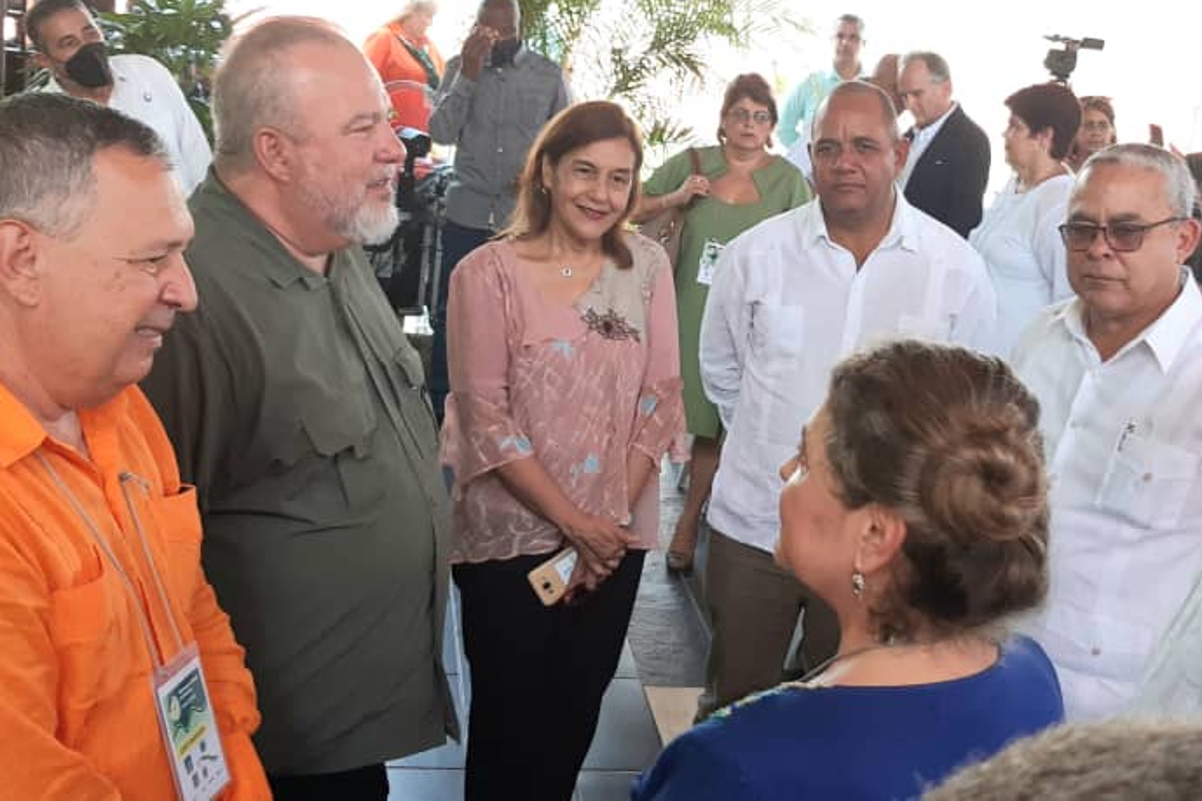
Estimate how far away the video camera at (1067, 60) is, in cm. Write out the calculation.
Opposite edges: (1046, 40), (1105, 40)
True span ~ 26.4 cm
Apparent span = 1105 - 1046 = 59 px
Focal length ~ 1480 px
Depth = focal length * true span / apparent span = 1480 * 26.4 / 59 = 662.2 cm
